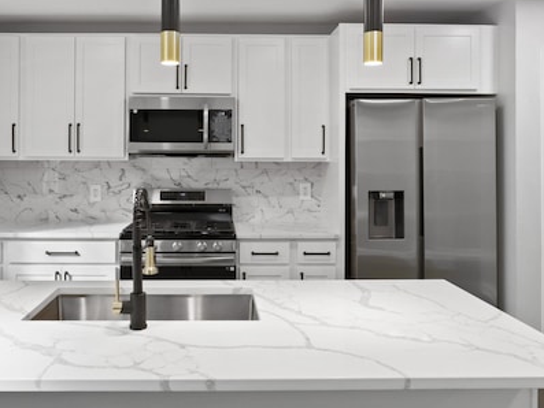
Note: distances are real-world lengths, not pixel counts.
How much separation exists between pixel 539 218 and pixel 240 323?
2728 mm

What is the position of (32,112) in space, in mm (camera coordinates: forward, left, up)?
(3726, 1690, 641)

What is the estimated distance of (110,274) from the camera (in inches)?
142

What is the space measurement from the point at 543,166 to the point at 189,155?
7.54ft

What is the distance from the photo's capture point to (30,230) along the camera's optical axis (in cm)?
362

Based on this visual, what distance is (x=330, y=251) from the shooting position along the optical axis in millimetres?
3772

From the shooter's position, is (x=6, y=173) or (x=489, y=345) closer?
(x=489, y=345)

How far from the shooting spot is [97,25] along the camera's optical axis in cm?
401

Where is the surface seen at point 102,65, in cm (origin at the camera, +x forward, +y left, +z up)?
(375, 120, 98)

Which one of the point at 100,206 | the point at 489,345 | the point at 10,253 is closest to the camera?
the point at 489,345

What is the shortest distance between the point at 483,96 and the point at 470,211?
798 mm

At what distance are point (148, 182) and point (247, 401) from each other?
301 centimetres

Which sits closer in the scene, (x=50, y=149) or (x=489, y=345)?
(x=489, y=345)

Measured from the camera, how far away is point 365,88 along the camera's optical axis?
3710 mm

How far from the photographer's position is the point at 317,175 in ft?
14.2

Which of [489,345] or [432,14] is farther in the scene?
[432,14]

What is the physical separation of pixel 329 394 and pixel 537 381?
459mm

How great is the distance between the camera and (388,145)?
358cm

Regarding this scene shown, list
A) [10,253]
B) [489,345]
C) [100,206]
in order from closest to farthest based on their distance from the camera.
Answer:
1. [489,345]
2. [10,253]
3. [100,206]

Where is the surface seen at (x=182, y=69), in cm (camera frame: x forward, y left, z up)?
(382, 63, 96)

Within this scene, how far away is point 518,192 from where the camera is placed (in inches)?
144

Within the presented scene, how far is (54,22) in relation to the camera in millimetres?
3983

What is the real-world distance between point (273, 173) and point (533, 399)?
3005 mm
